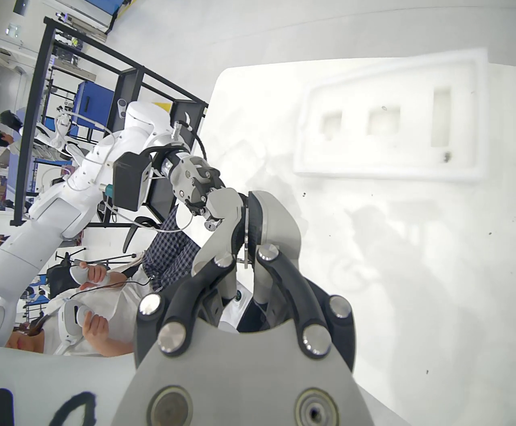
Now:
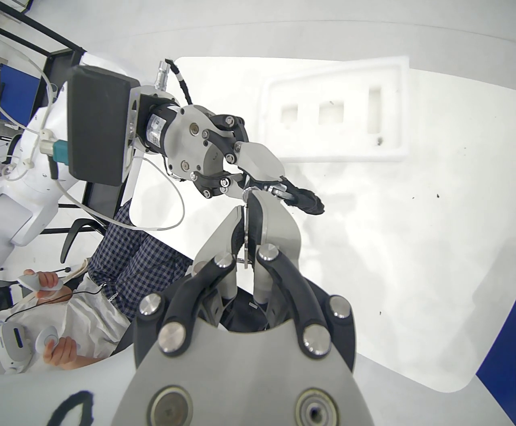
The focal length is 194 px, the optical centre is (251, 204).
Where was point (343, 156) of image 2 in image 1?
[396, 173]
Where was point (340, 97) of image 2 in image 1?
[396, 102]
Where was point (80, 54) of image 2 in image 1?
[142, 72]
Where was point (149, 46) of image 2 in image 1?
[208, 58]
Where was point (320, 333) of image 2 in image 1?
on the gripper
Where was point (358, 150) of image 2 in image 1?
[416, 167]
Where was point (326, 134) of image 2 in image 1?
[375, 146]
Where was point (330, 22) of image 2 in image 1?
[394, 12]
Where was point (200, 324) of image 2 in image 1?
on the gripper
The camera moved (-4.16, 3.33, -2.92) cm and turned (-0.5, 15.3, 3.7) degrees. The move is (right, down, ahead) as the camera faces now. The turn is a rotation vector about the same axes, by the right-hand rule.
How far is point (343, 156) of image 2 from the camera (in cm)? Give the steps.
In image 1: (396, 173)
Lens distortion: too large to triangulate
Depth by eye ≈ 39.3 cm
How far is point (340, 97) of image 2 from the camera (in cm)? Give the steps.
In image 1: (396, 102)
Lens distortion: too large to triangulate
Depth by eye ≈ 40.3 cm
